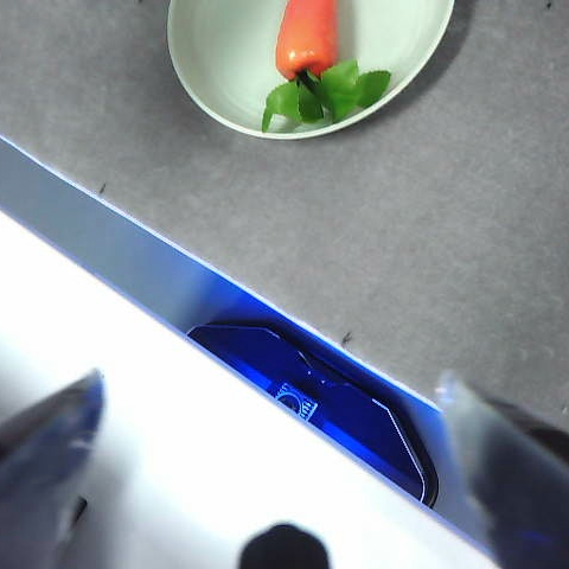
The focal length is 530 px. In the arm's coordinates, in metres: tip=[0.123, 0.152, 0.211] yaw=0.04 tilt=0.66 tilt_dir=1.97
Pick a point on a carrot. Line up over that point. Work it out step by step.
Carrot: pixel (307, 40)
Spot straight below the gripper: (396, 410)
Error right in the image: about -0.023 m
Error up in the image: about 0.225 m
Image right, in the arm's axes = (cos(yaw), sin(yaw)) = (cos(0.04), sin(0.04)) = (0.999, 0.040)
Image up, in the arm's axes = (-sin(yaw), cos(yaw)) = (-0.040, 0.999)
Move = error right * image right + error up * image up = -0.023 * (0.999, 0.040) + 0.225 * (-0.040, 0.999) = (-0.032, 0.224) m
New position = tip + move = (0.123, 0.152) + (-0.032, 0.224) = (0.091, 0.376) m
Length of the move = sqrt((-0.032)^2 + 0.224^2) = 0.226 m
Lined up to begin with (within 0.02 m)? 0.226 >= 0.02, so no
